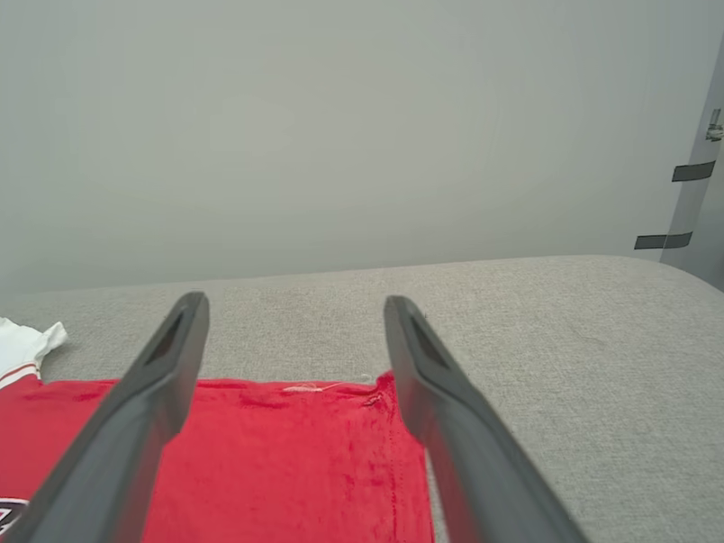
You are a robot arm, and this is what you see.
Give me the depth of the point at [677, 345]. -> 35.6 centimetres, roughly.
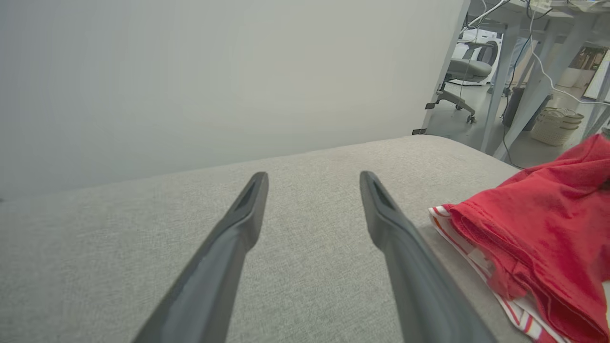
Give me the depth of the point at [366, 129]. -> 73.5 centimetres, roughly.
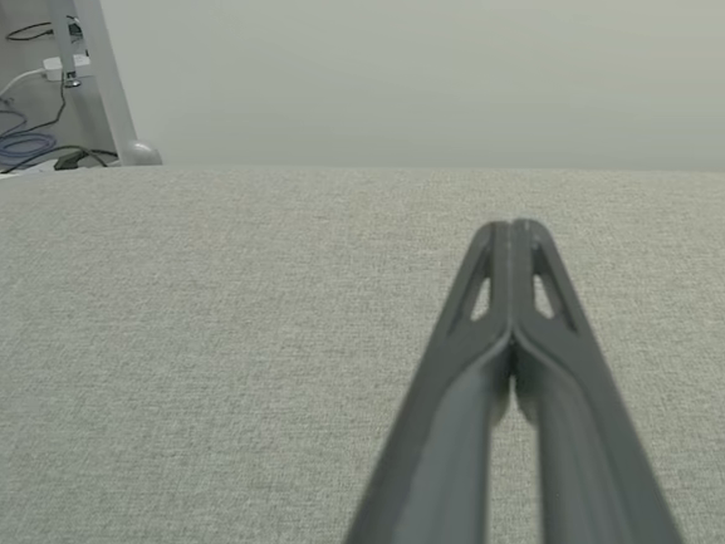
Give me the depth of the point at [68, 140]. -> 140.1 centimetres, roughly.
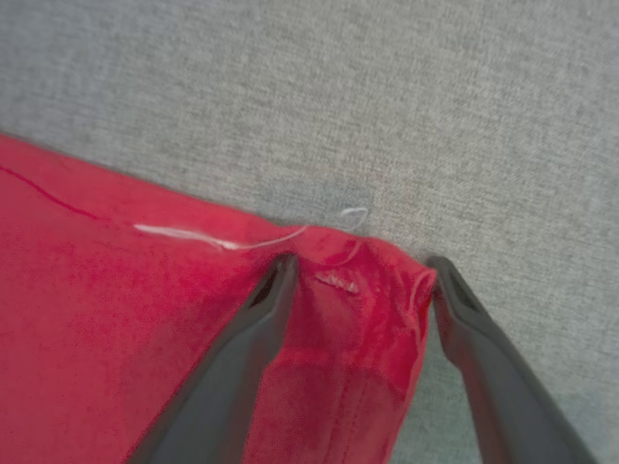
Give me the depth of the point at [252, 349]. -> 7.5 centimetres, roughly.
